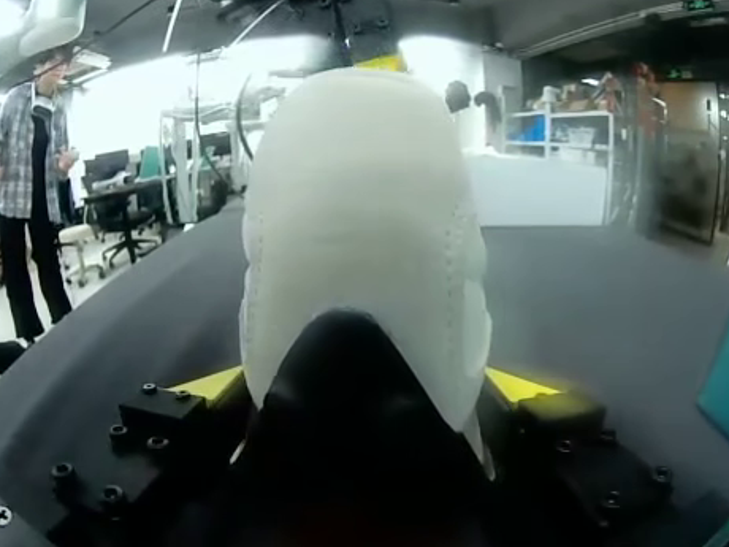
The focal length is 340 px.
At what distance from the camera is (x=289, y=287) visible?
0.269 ft

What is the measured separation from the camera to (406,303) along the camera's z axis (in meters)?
0.081

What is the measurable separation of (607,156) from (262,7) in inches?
143.80

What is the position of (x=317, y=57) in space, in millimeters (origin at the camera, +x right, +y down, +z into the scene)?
(-24, -106, 140)

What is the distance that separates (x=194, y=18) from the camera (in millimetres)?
2946

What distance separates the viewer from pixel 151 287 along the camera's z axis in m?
0.254

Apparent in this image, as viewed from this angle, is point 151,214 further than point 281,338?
Yes

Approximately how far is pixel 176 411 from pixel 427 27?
531.4cm

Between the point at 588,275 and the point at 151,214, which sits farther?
the point at 151,214

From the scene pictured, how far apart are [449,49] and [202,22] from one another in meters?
3.636

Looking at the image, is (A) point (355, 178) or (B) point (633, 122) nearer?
(A) point (355, 178)

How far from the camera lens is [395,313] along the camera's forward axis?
81 millimetres

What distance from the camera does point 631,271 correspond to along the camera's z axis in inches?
10.34

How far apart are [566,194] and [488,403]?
46.3 centimetres

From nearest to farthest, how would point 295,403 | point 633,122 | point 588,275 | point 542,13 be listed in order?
point 295,403 → point 588,275 → point 633,122 → point 542,13

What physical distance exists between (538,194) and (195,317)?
45.4cm

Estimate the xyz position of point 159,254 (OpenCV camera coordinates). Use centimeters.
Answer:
(-24.5, -1.9, 34.6)

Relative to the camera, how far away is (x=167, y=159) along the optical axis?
186.0 cm

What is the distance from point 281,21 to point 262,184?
0.119m

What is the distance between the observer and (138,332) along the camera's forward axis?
0.603 feet

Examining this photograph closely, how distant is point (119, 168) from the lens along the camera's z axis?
7.074ft

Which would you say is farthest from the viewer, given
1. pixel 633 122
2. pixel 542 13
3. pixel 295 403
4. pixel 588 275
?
pixel 542 13

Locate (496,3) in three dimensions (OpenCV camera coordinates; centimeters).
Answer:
(171.4, -343.7, 301.6)
